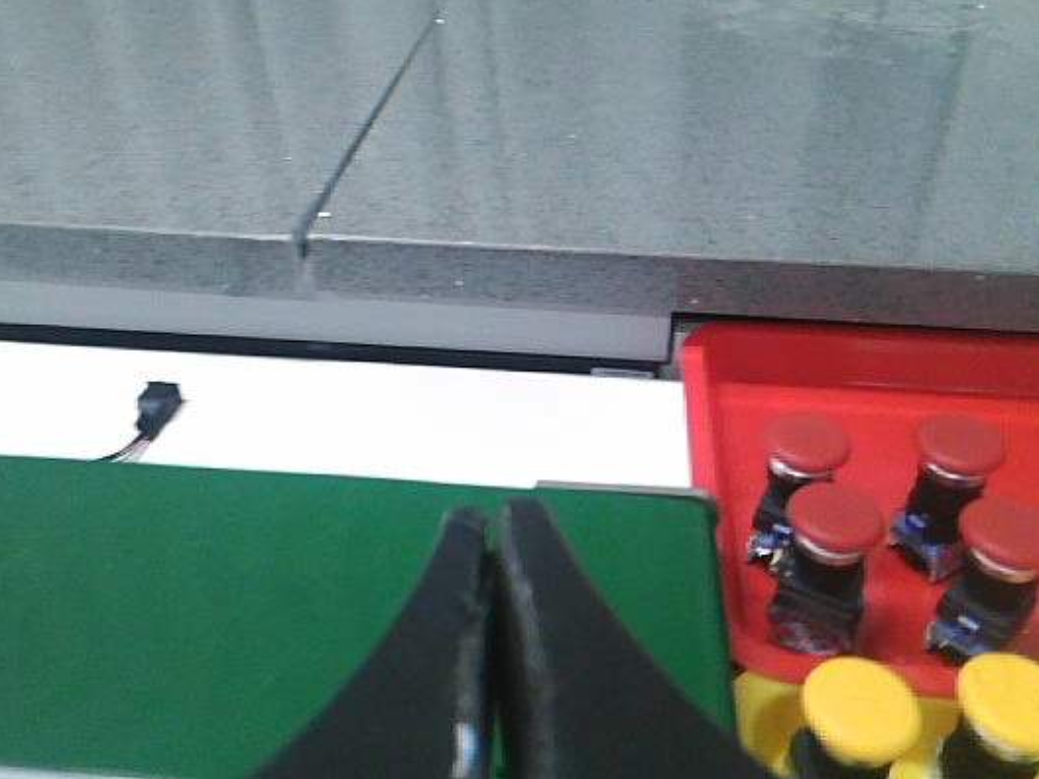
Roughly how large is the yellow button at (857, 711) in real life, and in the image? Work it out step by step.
Actual span: about 3.7 cm
Endpoints: (817, 739), (904, 681)
Span in the image = sqrt((904 - 817)^2 + (739 - 681)^2) = 105 px
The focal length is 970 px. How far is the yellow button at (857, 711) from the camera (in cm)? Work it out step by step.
Depth = focal length * actual span / span in the image = 970 * 3.7 / 105 = 34.2 cm
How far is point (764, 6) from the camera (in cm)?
94.2
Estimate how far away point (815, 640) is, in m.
0.419
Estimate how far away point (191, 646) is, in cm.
36.2
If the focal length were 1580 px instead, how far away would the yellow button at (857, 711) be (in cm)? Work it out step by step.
Depth = focal length * actual span / span in the image = 1580 * 3.7 / 105 = 55.7 cm
